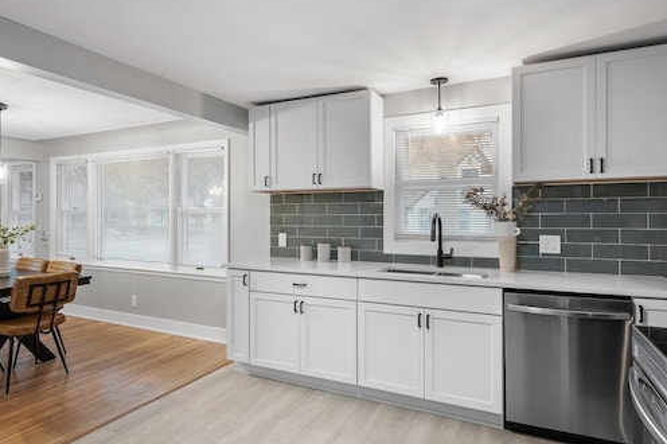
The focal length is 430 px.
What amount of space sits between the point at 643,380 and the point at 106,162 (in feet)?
18.1

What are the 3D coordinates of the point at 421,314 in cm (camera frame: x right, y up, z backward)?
(57, -60, -282)

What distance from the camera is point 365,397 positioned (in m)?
3.08

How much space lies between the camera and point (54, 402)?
2.93 m

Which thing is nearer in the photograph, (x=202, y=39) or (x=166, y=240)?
(x=202, y=39)

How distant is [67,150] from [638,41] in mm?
5959

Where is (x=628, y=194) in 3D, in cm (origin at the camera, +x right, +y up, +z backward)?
(189, 18, -283)

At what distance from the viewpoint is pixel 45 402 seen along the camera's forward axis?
9.62 ft

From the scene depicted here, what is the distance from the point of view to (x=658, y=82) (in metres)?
2.50

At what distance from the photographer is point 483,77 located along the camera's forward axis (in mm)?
3179

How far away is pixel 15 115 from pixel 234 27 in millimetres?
3415

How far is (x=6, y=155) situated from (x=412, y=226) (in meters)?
5.20

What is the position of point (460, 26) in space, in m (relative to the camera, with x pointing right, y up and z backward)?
(0.68, 1.05, -2.35)

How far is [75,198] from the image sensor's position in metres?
5.52

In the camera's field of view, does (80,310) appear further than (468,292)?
Yes

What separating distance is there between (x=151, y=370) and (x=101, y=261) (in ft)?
7.58

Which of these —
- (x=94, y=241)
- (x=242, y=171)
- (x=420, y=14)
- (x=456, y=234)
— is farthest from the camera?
(x=94, y=241)

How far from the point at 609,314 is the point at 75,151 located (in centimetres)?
583

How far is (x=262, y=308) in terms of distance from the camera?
338 cm

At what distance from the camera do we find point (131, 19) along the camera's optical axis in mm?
2236

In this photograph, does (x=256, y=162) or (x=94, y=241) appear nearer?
(x=256, y=162)

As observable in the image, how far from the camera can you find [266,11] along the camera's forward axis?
7.11 ft

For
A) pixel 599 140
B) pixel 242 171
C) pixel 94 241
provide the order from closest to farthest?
1. pixel 599 140
2. pixel 242 171
3. pixel 94 241
